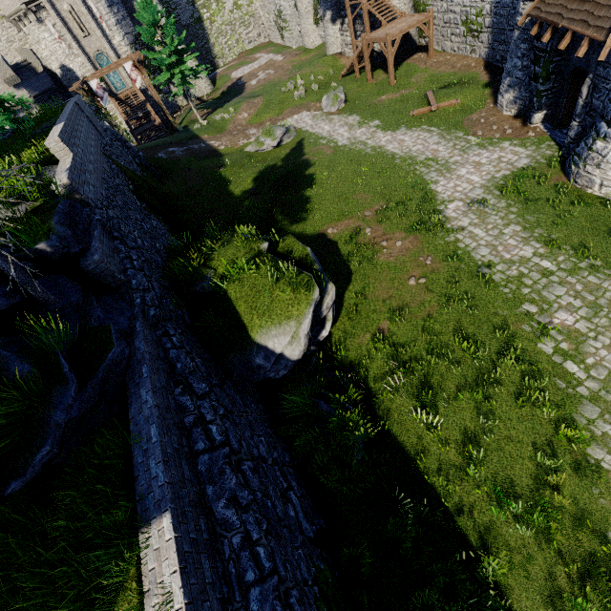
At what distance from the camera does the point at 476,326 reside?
9844 mm

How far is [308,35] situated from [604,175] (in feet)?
141

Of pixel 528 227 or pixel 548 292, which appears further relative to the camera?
pixel 528 227

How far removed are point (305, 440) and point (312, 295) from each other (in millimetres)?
3987

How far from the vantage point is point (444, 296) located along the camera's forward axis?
10.9 meters

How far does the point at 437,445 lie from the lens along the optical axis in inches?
320

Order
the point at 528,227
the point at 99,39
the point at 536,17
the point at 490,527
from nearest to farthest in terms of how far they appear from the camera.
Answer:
the point at 490,527 → the point at 528,227 → the point at 536,17 → the point at 99,39

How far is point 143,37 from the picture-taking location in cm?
2758

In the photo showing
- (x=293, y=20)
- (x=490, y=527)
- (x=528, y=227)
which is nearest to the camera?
(x=490, y=527)

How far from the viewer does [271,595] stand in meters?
4.46

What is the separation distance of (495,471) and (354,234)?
10634 millimetres

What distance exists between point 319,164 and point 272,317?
15596 mm

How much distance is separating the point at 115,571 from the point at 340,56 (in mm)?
41879

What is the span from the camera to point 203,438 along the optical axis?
6.07 meters

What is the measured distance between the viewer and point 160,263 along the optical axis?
1041 centimetres

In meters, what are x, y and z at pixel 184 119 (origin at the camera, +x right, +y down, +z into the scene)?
(-14.10, -21.67, 35.66)

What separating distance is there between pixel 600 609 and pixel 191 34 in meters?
66.1

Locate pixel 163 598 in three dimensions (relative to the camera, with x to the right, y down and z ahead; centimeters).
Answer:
(-173, 357, 373)

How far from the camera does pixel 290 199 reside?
60.0 ft

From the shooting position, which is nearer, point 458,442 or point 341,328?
point 458,442

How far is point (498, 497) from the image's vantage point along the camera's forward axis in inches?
276

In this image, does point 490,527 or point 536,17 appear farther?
point 536,17

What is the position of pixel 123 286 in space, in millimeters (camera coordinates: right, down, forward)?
(-4842, -496, 8133)
